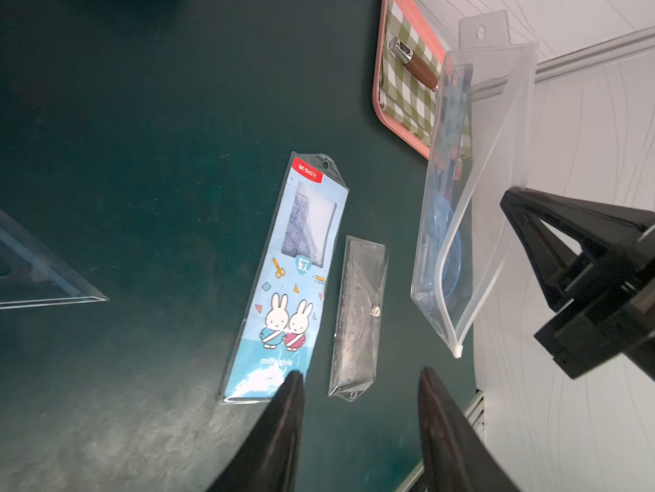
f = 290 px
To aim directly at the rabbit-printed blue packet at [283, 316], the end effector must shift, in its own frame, down.
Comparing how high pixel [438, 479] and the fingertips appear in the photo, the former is lower.
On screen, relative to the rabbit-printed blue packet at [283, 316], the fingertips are lower.
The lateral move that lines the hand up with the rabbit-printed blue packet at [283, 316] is 2.8 inches left.
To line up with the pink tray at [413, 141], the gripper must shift right.
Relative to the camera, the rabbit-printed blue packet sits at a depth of 10.7 inches.
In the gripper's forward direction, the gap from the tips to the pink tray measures 16.2 inches.
